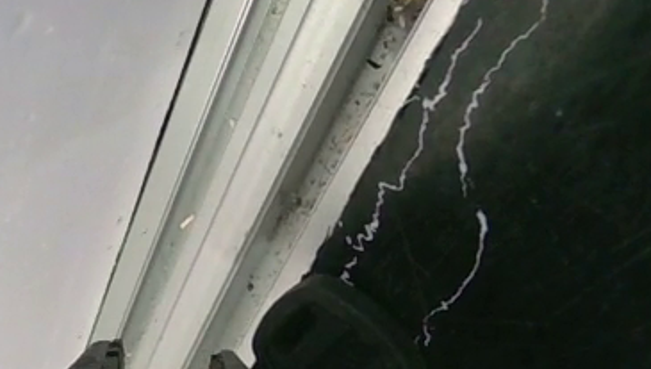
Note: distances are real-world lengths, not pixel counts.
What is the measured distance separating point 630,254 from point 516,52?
1.09 inches

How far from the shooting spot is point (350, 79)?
143 mm

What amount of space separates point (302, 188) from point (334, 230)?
3.5 cm

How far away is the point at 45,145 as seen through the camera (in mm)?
165

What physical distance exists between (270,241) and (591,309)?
76 mm

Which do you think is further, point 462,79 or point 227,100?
point 227,100

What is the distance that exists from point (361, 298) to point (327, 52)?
4.6cm

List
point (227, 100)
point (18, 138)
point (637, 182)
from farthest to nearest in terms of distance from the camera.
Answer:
1. point (227, 100)
2. point (18, 138)
3. point (637, 182)

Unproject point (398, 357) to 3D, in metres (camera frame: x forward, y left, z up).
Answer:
(0.118, -0.011, -0.026)

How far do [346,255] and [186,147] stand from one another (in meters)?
0.090

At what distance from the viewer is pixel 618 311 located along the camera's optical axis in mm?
102

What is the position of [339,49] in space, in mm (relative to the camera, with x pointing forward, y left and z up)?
(140, -2, 23)

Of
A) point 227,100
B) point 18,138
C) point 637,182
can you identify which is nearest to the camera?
point 637,182

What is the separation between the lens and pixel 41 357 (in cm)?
22.6

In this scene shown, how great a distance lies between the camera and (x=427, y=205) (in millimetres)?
112

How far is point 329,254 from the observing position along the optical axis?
124 mm

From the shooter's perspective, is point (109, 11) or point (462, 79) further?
point (109, 11)

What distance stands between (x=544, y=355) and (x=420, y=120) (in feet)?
0.118

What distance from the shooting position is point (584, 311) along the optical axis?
0.105 m

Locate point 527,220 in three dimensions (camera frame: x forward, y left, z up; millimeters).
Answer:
(105, -25, -5)

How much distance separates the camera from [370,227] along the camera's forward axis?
0.118 metres

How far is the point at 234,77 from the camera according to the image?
0.600 ft
